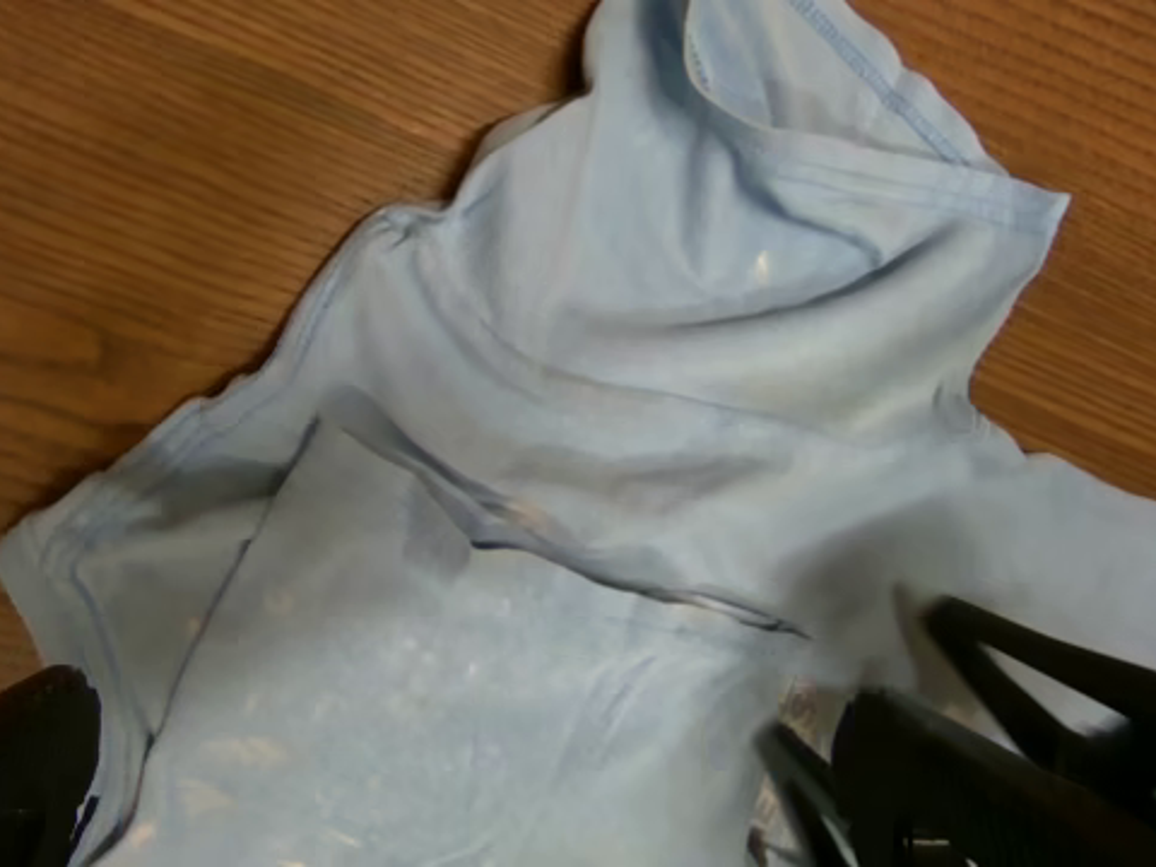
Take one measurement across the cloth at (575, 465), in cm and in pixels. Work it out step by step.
True span ~ 34.5 cm
Edge pixels: (38, 649), (1002, 319)
Span in pixels = sqrt((1002 - 38)**2 + (649 - 319)**2) = 1019 px
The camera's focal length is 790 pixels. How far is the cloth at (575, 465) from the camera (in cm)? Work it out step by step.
Distance from the camera = focal length * true span / span in pixels = 790 * 34.5 / 1019 = 26.7 cm
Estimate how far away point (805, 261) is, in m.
0.266
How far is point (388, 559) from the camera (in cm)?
25.0
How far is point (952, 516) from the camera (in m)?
0.293
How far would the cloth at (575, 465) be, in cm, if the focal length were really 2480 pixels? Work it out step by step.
Distance from the camera = focal length * true span / span in pixels = 2480 * 34.5 / 1019 = 84.0 cm
